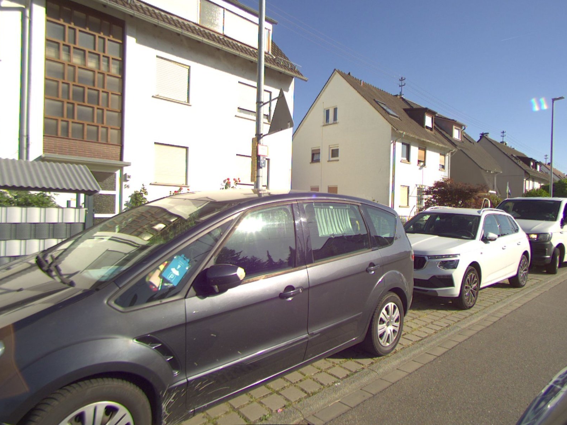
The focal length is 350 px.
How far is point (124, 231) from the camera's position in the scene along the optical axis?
2.91m

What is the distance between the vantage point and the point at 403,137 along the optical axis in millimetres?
21973

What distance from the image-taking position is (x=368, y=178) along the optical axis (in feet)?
73.6

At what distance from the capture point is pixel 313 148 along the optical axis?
26.1m

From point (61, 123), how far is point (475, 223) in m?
10.4

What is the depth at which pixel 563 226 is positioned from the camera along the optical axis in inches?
355

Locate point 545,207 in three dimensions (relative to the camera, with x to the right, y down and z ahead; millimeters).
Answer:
(7741, -135, 10559)

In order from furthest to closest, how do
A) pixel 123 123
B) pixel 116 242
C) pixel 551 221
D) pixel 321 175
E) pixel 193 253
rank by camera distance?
1. pixel 321 175
2. pixel 123 123
3. pixel 551 221
4. pixel 193 253
5. pixel 116 242

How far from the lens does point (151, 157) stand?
11325 mm

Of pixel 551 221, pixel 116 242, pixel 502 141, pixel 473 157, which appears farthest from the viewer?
pixel 502 141

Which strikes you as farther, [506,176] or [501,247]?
[506,176]

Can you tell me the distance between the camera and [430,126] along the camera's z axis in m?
27.1

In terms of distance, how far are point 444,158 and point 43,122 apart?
25187 mm

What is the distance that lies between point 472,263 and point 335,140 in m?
19.6

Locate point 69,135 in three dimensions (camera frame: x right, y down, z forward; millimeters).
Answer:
(-5981, -2066, 9725)

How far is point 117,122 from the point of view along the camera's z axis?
35.7ft

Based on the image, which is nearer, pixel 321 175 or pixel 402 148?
pixel 402 148

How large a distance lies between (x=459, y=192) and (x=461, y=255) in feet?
50.0

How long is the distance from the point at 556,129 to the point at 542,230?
18846mm

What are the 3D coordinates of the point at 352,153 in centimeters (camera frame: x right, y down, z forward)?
(458, -379, 2332)

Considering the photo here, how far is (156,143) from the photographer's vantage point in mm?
11499

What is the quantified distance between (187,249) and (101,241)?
0.94 metres

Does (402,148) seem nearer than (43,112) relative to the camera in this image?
No
